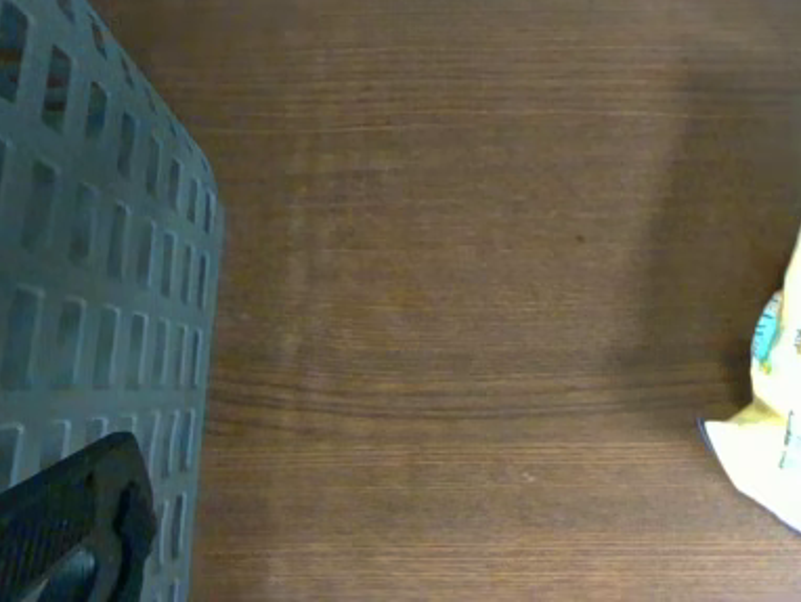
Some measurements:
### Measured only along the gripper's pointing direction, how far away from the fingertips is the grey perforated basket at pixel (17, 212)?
~9.4 centimeters.

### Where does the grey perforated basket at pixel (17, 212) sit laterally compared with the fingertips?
12.7 centimeters to the left.

